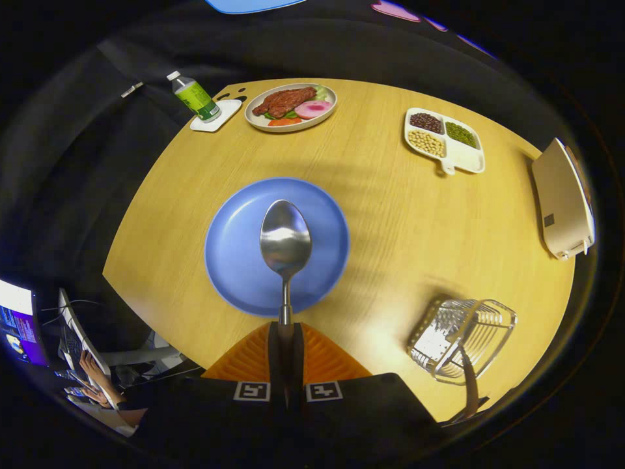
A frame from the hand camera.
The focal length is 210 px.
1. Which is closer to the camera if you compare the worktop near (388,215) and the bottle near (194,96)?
worktop
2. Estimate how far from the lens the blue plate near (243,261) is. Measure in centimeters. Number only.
28.3
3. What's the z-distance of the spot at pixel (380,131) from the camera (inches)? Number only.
13.3
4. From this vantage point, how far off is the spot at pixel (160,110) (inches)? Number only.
23.1
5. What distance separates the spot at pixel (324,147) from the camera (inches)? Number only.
13.4
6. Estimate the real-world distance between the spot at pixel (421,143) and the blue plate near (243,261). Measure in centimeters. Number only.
35.7
